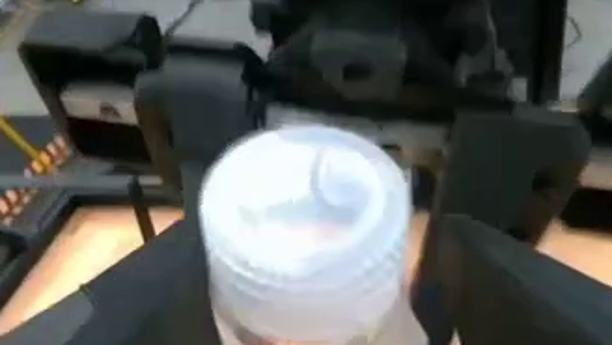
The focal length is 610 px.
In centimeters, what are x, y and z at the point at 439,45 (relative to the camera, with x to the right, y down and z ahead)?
(3.2, -3.1, 14.8)

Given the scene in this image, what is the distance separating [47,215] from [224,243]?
1.733ft

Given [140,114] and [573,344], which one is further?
[140,114]

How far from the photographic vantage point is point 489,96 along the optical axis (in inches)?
5.74

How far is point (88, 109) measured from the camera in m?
0.17

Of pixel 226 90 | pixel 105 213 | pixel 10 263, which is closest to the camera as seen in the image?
pixel 226 90

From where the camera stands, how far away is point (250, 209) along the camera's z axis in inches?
3.52

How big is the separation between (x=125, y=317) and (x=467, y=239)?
55 mm

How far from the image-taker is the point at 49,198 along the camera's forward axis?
58.8 cm

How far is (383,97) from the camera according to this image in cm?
14.8

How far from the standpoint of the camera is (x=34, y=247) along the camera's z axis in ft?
1.74

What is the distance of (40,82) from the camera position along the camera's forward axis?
0.16 meters

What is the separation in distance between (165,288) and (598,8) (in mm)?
3155

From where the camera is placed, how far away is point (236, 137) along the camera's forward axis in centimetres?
13.9

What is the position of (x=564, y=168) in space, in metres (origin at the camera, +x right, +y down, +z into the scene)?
(0.056, -0.001, 0.134)

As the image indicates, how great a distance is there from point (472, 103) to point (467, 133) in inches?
0.75

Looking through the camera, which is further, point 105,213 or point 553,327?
point 105,213

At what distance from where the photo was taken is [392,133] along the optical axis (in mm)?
158

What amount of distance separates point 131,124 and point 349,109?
65 millimetres

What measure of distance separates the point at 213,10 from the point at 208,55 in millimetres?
3541

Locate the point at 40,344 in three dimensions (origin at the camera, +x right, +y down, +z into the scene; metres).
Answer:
(-0.027, 0.018, 0.061)

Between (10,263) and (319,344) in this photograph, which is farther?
(10,263)

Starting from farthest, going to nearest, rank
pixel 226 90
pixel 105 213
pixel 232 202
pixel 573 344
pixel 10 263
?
pixel 105 213
pixel 10 263
pixel 226 90
pixel 232 202
pixel 573 344
